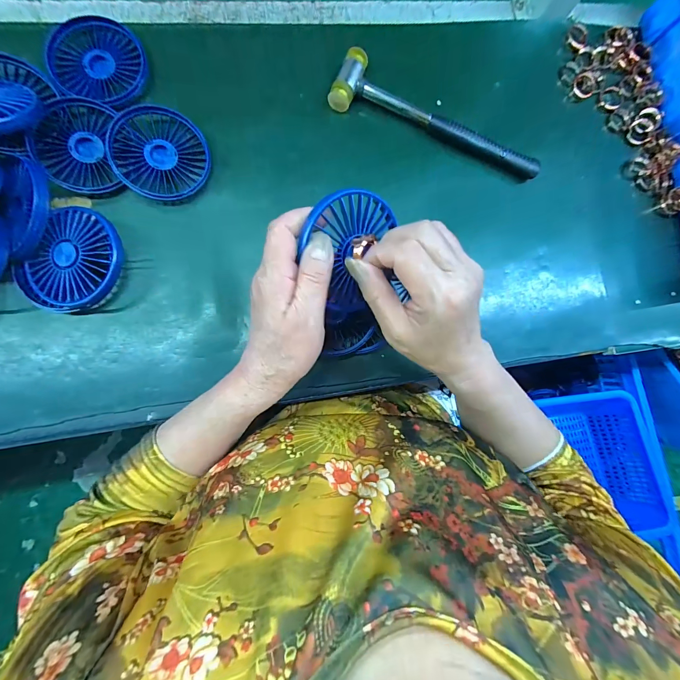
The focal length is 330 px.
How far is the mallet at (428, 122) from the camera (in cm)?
36.2
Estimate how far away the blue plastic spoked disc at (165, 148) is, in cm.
32.9
